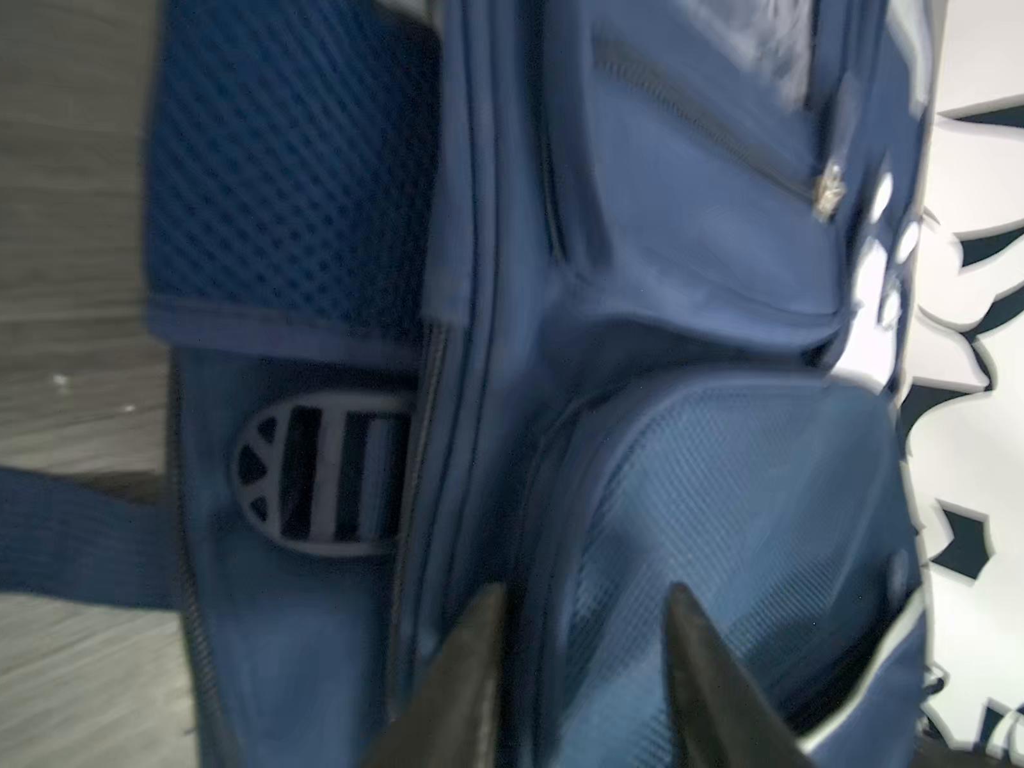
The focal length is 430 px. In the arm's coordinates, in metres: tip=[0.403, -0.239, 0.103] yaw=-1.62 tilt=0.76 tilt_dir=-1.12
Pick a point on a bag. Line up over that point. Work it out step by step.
Bag: pixel (614, 443)
Spot straight below the gripper: (573, 618)
Offset right in the image: about 0.007 m
Offset up in the image: about 0.036 m
Image right, in the arm's axes = (cos(yaw), sin(yaw)) = (cos(-1.62), sin(-1.62)) = (-0.049, -0.999)
Image up, in the arm's axes = (-sin(yaw), cos(yaw)) = (0.999, -0.049)
Move = offset right * image right + offset up * image up = 0.007 * (-0.049, -0.999) + 0.036 * (0.999, -0.049) = (0.036, -0.009) m
Goal = tip + move = (0.403, -0.239) + (0.036, -0.009) = (0.439, -0.248) m
Length of the move = sqrt(0.036^2 + (-0.009)^2) = 0.037 m
Lined up already (within 0.02 m)? 0.037 >= 0.02, so no
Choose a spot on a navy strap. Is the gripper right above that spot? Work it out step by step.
Navy strap: pixel (72, 555)
Spot straight below the gripper: (573, 618)
Offset right in the image: about -0.084 m
Offset up in the image: about 0.010 m
Image right, in the arm's axes = (cos(yaw), sin(yaw)) = (cos(-1.62), sin(-1.62)) = (-0.049, -0.999)
Image up, in the arm's axes = (-sin(yaw), cos(yaw)) = (0.999, -0.049)
Move = offset right * image right + offset up * image up = -0.084 * (-0.049, -0.999) + 0.010 * (0.999, -0.049) = (0.014, 0.083) m
Goal = tip + move = (0.403, -0.239) + (0.014, 0.083) = (0.417, -0.156) m
Length of the move = sqrt(0.014^2 + 0.083^2) = 0.084 m
Lined up (within 0.02 m)? 0.084 >= 0.02, so no
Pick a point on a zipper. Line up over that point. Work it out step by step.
Zipper: pixel (439, 334)
Spot straight below the gripper: (573, 618)
Offset right in the image: about -0.022 m
Offset up in the image: about 0.058 m
Image right, in the arm's axes = (cos(yaw), sin(yaw)) = (cos(-1.62), sin(-1.62)) = (-0.049, -0.999)
Image up, in the arm's axes = (-sin(yaw), cos(yaw)) = (0.999, -0.049)
Move = offset right * image right + offset up * image up = -0.022 * (-0.049, -0.999) + 0.058 * (0.999, -0.049) = (0.059, 0.019) m
Goal = tip + move = (0.403, -0.239) + (0.059, 0.019) = (0.462, -0.220) m
Length of the move = sqrt(0.059^2 + 0.019^2) = 0.062 m
Lined up already (within 0.02 m)? 0.062 >= 0.02, so no
